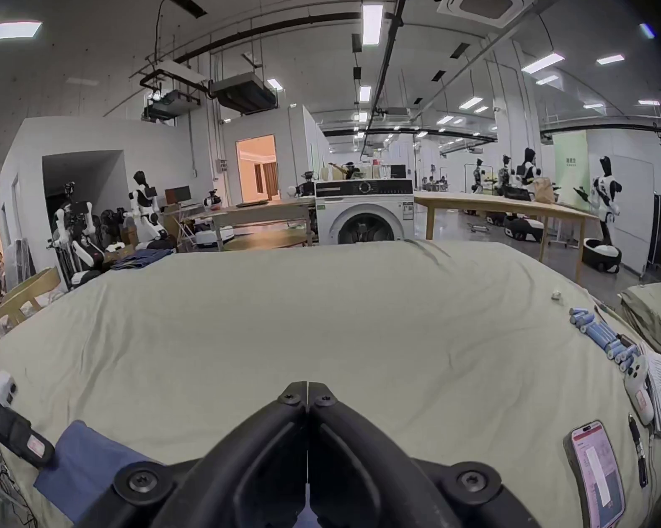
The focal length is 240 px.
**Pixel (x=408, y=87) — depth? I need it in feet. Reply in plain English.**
Somewhere near 23.0 ft.

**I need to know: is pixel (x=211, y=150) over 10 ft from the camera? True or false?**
True.

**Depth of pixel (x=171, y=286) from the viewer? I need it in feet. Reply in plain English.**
About 2.1 ft from the camera.

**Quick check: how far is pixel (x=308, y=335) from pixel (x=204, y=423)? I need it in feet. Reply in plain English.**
They're about 0.7 ft apart.

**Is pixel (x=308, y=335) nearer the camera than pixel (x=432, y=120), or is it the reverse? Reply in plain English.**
It looks like pixel (x=308, y=335) is nearer.

